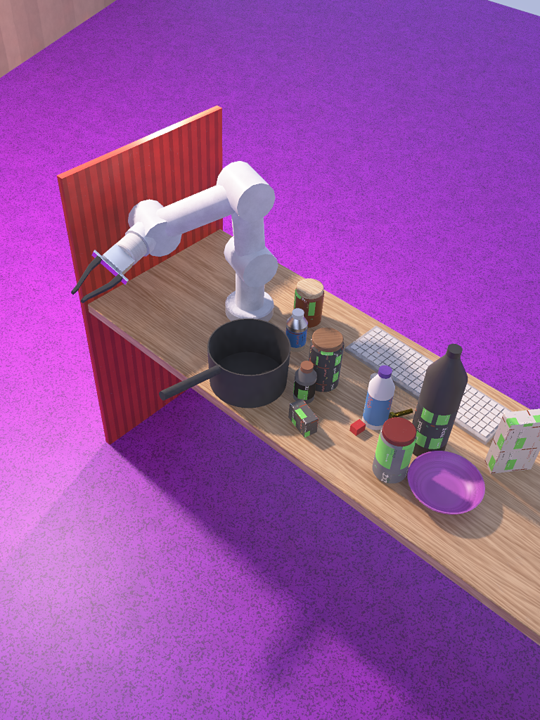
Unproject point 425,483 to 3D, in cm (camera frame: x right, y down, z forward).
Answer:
(34.6, 27.4, 162.2)

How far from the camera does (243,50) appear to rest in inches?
189.01

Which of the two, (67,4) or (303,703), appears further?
(67,4)

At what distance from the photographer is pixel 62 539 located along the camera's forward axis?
2.172m

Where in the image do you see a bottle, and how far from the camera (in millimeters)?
[439,401], 1539 millimeters

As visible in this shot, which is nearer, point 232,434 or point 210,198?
point 210,198

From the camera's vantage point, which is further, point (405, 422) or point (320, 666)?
point (320, 666)

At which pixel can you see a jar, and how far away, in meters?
(326, 357), 1.721 meters

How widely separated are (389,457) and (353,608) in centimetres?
70.0

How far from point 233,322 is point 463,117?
9.890 feet

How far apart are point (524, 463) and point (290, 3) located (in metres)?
4.793

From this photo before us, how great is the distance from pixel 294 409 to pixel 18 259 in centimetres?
189.8

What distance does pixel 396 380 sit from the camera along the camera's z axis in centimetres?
183.3

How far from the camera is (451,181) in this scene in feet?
12.229

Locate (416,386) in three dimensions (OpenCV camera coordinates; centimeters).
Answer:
(36.4, 6.5, 181.6)

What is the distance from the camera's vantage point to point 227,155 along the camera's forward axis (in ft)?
12.524

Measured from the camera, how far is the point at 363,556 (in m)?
2.173

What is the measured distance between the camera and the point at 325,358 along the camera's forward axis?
1.724 meters

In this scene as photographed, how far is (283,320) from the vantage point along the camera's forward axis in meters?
1.998
